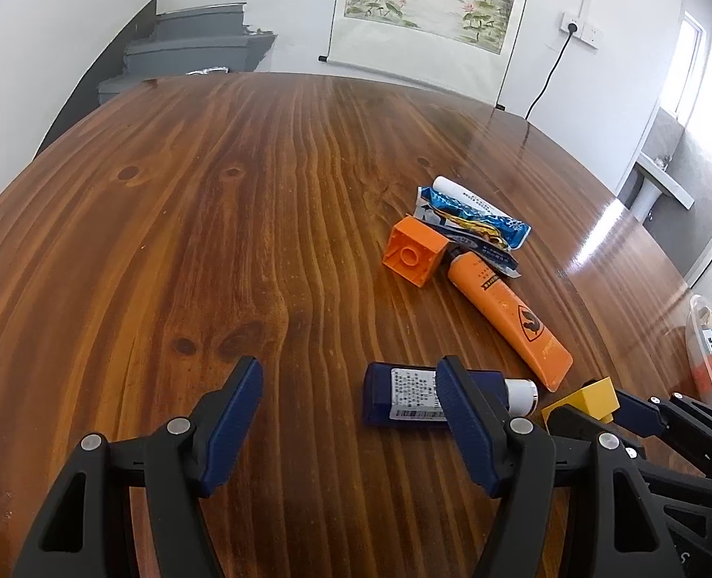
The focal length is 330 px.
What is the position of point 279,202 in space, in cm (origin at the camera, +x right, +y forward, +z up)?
(-5.9, 24.1, 6.7)

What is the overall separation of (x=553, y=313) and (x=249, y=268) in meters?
0.22

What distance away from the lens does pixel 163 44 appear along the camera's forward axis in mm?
1088

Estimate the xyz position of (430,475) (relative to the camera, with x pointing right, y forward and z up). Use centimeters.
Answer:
(3.4, 12.8, -8.5)

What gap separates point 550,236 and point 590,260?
54 millimetres

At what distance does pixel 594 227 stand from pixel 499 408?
38.2cm

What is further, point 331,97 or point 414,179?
point 331,97

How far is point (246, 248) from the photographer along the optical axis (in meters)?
0.20

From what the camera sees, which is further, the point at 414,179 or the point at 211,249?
the point at 414,179

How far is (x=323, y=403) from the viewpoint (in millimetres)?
144

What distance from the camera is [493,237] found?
206mm

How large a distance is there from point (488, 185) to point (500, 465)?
1.090 ft

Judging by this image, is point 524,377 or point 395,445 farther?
point 524,377

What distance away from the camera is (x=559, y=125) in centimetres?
98.2

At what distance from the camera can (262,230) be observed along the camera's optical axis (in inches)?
8.52

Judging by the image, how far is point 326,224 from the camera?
0.23 meters

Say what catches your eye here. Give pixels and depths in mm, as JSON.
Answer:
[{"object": "wooden table", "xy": [193, 242], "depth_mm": 197}]

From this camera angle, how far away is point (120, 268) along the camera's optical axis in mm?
171
